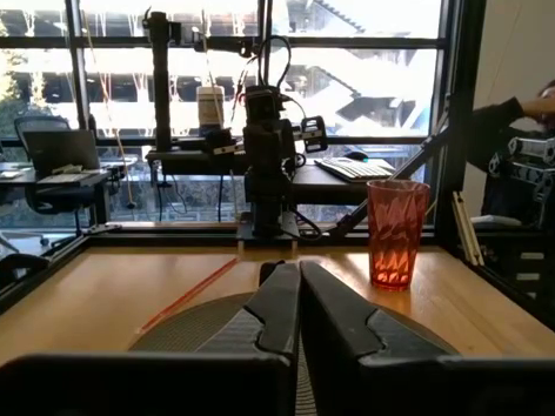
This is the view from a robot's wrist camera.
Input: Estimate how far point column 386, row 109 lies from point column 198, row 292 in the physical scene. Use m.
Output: About 2.99 m.
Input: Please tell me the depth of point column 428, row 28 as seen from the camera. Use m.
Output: About 3.07 m.
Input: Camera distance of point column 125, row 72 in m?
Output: About 3.06 m.
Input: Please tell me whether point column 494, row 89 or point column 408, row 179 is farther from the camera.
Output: Point column 494, row 89.
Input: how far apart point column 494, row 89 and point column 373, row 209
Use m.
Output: About 2.49 m.
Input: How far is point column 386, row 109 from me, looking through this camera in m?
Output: About 3.23 m.
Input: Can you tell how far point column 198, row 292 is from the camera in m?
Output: About 0.58 m.
